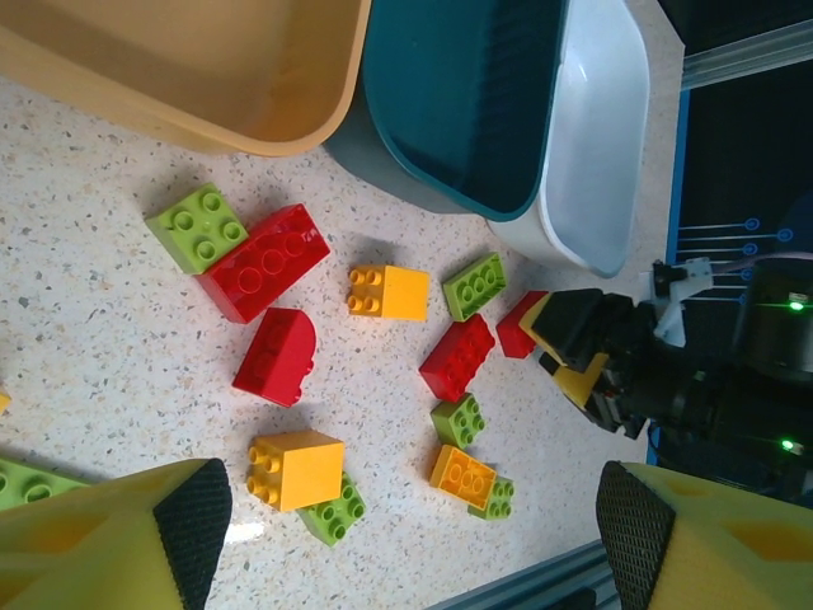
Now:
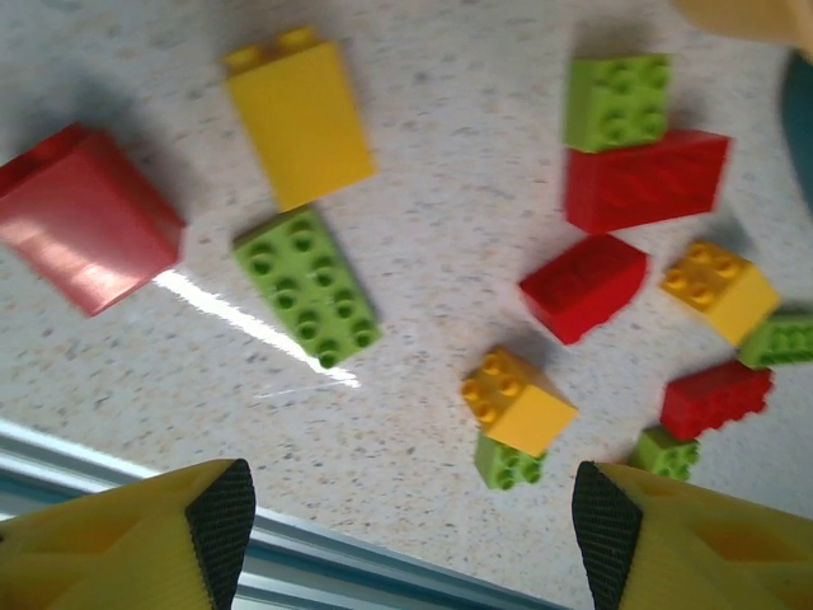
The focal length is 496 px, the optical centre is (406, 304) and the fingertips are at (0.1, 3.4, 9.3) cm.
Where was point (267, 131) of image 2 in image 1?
out of view
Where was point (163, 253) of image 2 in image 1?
out of view
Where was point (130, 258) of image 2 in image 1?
out of view
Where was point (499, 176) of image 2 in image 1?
[153, 324]
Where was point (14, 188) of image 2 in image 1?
out of view
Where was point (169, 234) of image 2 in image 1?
out of view
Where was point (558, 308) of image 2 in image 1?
[263, 384]
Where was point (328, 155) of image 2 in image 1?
out of view
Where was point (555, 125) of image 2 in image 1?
[172, 264]
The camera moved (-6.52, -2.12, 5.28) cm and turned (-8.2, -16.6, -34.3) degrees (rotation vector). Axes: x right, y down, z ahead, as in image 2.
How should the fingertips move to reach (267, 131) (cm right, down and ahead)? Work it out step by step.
Match in image 1: out of view, so can't triangulate
Depth by eye ≈ 13.4 cm
Right of the camera = (x - centre x) × depth / focal length = (267 - 406) × 13.4 / 496 = -3.8 cm
Down from the camera = (y - centre y) × depth / focal length = (131 - 304) × 13.4 / 496 = -4.7 cm
From the fingertips = (right, down, depth) - fingertips = (-3.8, -4.7, 13.4) - (0.1, 3.4, 9.3) = (-3.9, -8.1, 4.1) cm
Between the fingers? no
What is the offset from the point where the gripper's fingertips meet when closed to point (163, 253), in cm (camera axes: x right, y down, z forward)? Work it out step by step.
Match in image 1: out of view, so can't triangulate
Depth by eye ≈ 14.0 cm
Right of the camera = (x - centre x) × depth / focal length = (163 - 406) × 14.0 / 496 = -6.9 cm
Down from the camera = (y - centre y) × depth / focal length = (253 - 304) × 14.0 / 496 = -1.4 cm
From the fingertips = (right, down, depth) - fingertips = (-6.9, -1.4, 14.0) - (0.1, 3.4, 9.3) = (-7.0, -4.8, 4.7) cm
Between the fingers? no
